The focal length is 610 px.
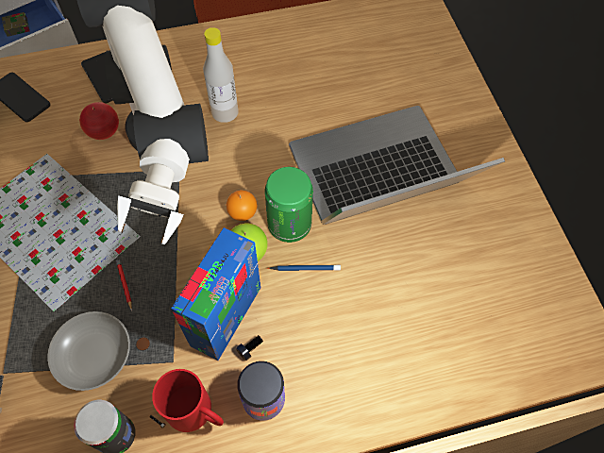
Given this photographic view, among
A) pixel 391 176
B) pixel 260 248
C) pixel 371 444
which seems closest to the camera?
pixel 371 444

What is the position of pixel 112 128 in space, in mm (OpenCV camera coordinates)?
(-397, -205, 1285)

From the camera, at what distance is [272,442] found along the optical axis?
1026 mm

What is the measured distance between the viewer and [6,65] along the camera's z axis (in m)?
1.417

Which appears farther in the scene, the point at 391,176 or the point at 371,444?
the point at 391,176

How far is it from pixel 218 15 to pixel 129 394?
1.873m

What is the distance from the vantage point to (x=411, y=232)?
3.996 feet

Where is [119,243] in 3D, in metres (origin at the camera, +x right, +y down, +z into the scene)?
(-0.357, 0.034, 1.198)

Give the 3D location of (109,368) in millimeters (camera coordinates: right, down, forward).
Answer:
(-339, 250, 1076)

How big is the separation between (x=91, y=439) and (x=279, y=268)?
0.443 metres

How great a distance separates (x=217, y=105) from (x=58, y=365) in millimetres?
601

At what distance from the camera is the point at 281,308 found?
114.0 cm

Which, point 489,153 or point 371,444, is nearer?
point 371,444

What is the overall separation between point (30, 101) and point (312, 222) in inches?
27.20

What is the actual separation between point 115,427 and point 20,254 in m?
0.448

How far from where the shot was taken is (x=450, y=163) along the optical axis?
4.210 feet

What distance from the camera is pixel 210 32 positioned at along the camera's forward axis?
1157 millimetres

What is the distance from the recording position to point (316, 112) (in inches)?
53.53

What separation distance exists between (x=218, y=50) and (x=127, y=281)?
47.6 centimetres

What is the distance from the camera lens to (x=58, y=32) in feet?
6.875

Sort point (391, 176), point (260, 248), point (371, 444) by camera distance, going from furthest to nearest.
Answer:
point (391, 176) → point (260, 248) → point (371, 444)

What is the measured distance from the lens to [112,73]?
3.672ft
